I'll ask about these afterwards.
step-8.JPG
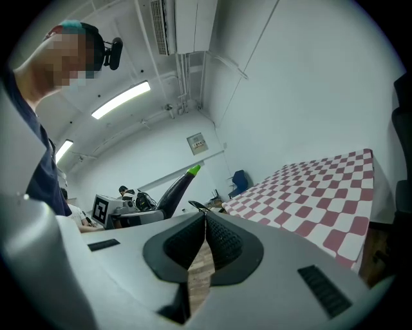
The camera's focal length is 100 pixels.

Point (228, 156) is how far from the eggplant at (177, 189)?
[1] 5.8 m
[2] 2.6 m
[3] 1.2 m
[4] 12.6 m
2
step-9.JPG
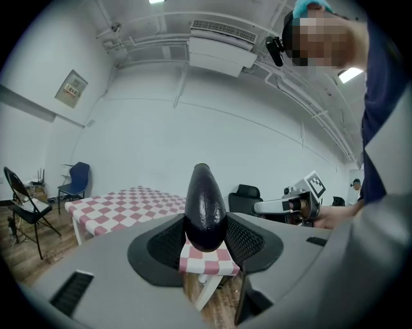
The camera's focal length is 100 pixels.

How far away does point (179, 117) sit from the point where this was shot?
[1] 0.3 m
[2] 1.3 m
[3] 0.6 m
2
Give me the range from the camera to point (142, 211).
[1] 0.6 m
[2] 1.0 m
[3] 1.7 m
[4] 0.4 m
1
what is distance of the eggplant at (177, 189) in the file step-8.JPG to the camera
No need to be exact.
0.2 m
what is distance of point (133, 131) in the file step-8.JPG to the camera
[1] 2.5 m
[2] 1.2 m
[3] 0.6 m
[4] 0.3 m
1
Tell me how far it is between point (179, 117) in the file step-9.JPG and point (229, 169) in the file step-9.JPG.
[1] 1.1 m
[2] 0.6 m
1
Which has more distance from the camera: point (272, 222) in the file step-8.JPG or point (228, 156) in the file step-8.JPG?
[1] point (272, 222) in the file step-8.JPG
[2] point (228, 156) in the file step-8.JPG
2
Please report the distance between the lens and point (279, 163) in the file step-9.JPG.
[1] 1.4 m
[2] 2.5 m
1
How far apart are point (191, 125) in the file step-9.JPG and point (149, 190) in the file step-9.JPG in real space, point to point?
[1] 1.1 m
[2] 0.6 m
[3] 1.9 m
1
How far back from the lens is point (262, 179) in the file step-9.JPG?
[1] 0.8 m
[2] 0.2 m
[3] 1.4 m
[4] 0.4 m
3
